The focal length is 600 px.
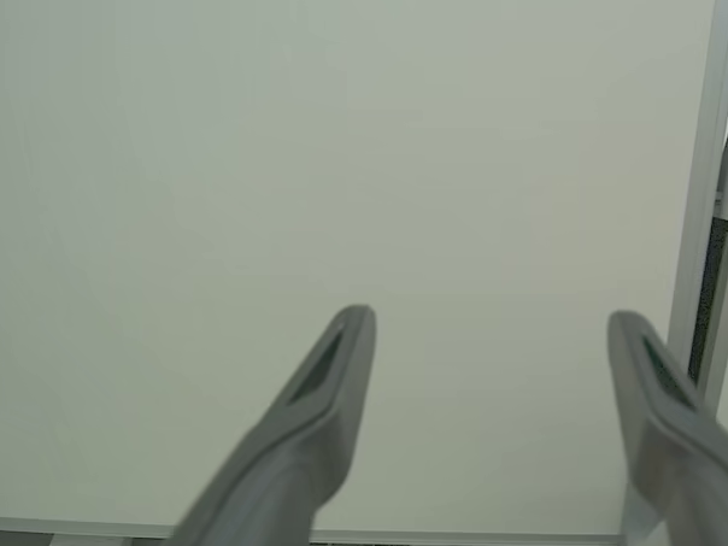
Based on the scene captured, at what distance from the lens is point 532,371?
2.066ft

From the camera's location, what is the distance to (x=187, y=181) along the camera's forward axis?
641 millimetres

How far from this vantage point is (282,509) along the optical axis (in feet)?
0.241

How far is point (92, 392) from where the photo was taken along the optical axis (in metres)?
0.736

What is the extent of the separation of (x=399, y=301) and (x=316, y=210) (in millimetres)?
126

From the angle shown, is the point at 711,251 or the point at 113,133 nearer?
the point at 711,251

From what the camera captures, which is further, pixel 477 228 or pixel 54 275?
pixel 54 275

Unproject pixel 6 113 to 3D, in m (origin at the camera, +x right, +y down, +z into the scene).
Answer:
(-0.341, -0.154, 0.656)

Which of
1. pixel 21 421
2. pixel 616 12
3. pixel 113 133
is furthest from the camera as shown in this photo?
pixel 21 421

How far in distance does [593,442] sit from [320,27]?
527 mm

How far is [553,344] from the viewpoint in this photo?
61.6cm

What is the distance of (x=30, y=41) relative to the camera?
0.630 meters

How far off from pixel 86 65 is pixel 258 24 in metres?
0.172

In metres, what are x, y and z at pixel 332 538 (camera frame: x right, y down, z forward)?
(-0.039, 0.329, 0.741)

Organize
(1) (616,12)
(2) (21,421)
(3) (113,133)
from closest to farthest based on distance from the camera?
(1) (616,12)
(3) (113,133)
(2) (21,421)

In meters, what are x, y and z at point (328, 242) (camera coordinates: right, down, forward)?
(-0.034, -0.030, 0.631)

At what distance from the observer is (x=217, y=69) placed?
1.977 feet

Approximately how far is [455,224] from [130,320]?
366mm

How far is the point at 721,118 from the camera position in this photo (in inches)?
20.36

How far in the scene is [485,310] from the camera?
2.034 feet

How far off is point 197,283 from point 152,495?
0.287 m

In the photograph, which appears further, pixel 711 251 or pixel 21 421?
pixel 21 421

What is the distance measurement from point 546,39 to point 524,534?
0.569 meters
